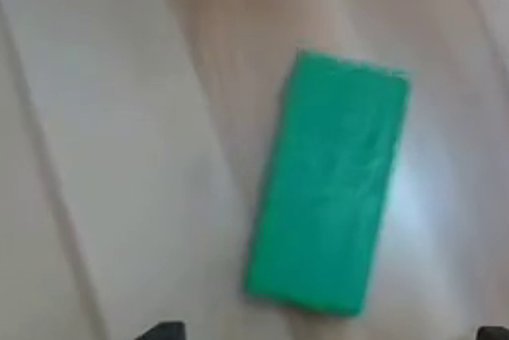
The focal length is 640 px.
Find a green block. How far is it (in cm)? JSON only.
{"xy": [320, 208], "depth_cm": 15.3}
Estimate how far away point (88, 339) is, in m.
0.164
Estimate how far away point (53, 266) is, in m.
0.166
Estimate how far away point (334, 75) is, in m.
0.156
